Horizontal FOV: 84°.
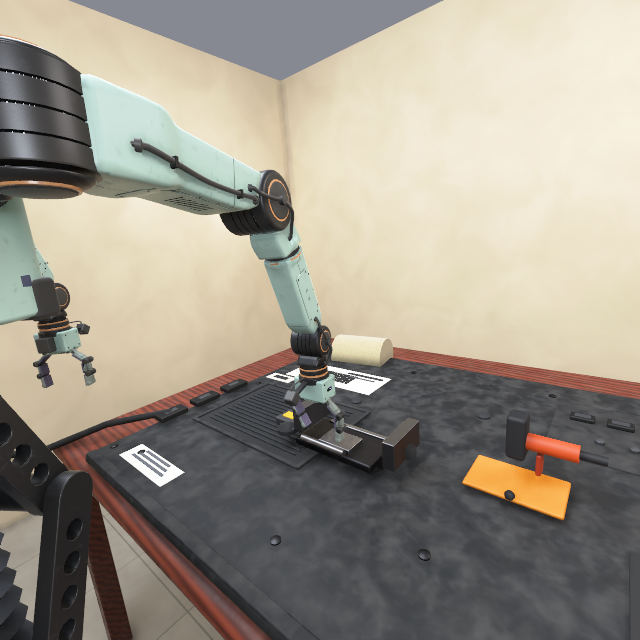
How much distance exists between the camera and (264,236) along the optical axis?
60.6 cm

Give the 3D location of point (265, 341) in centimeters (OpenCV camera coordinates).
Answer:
(-46.0, 18.2, 301.3)

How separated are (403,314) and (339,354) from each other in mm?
1297

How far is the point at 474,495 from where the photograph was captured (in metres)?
0.69

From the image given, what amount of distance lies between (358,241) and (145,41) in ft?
5.92

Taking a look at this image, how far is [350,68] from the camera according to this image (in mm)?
2494

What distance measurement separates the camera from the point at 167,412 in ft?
3.63

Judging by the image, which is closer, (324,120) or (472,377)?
(472,377)

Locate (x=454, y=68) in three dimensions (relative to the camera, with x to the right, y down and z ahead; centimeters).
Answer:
(78.6, -147.0, 208.6)

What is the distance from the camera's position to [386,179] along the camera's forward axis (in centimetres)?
250.5

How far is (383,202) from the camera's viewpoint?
8.394 feet

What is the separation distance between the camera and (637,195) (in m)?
1.71

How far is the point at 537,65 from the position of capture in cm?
184.2

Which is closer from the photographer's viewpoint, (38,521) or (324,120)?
(38,521)

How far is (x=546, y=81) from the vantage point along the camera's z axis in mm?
1834

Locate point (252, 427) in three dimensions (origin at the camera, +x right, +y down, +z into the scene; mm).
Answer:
(-191, 304, 1009)

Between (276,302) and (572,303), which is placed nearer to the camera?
(572,303)

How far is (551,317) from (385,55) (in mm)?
1950

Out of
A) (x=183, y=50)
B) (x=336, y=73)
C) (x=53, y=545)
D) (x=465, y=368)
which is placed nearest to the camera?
(x=53, y=545)

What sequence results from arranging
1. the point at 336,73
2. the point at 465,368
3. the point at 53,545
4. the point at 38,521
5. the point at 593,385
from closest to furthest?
the point at 53,545
the point at 593,385
the point at 465,368
the point at 38,521
the point at 336,73

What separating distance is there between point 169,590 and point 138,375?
1226 millimetres

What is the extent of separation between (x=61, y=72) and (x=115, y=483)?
84.0cm

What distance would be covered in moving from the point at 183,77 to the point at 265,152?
74.5 centimetres
